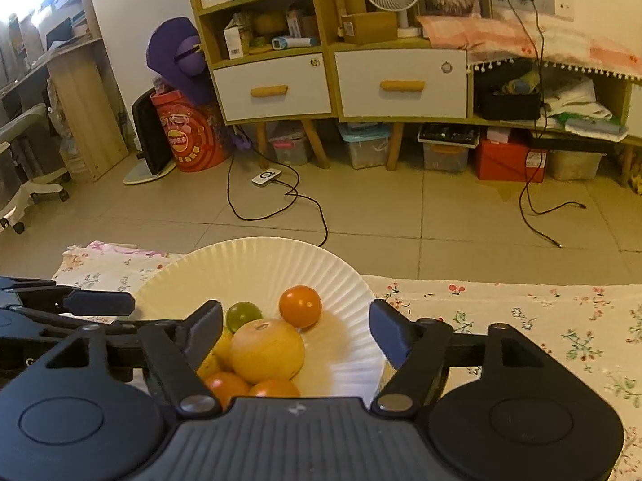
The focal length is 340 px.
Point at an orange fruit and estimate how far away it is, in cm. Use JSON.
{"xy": [299, 305], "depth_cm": 22.6}
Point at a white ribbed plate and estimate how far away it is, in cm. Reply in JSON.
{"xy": [247, 268], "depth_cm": 28.6}
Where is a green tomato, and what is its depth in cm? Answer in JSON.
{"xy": [239, 313], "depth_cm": 24.5}
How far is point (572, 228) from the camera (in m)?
0.670
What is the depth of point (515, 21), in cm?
67.4
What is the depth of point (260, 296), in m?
0.275
